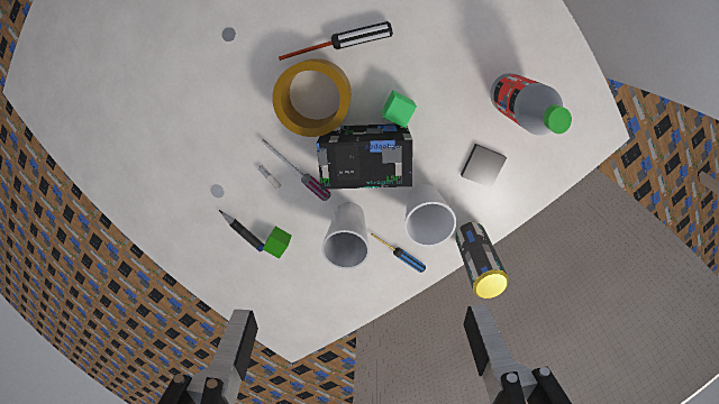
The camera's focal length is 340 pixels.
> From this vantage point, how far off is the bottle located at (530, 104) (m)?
0.335 m
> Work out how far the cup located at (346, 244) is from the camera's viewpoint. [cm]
51.3 cm
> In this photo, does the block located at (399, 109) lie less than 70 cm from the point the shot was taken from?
Yes
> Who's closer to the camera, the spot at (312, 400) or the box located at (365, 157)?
The box located at (365, 157)
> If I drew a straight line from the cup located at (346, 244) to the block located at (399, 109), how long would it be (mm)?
217 mm
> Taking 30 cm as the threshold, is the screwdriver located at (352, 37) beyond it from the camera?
Yes
